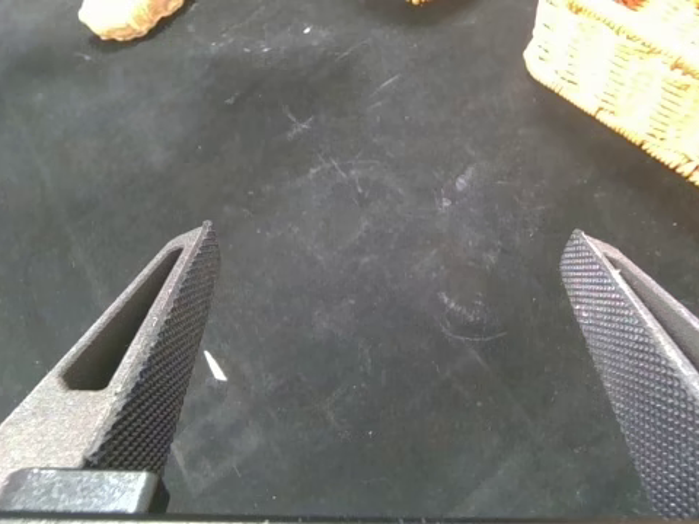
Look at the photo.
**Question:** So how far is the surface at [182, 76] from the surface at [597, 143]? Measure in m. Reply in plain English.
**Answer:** A straight line from the surface at [182, 76] to the surface at [597, 143] would be 0.306 m long.

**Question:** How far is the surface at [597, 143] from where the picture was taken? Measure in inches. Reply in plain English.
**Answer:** From the lens, the surface at [597, 143] is about 10.8 in away.

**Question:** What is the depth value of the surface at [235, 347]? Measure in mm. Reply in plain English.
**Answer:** The surface at [235, 347] appears at a camera distance of 273 mm.

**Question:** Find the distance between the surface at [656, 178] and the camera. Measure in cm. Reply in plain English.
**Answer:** Seen from the camera, the surface at [656, 178] lies at a depth of 25.8 cm.

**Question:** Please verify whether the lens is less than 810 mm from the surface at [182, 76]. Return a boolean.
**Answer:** True

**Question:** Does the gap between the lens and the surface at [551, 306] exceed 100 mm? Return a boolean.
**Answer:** True

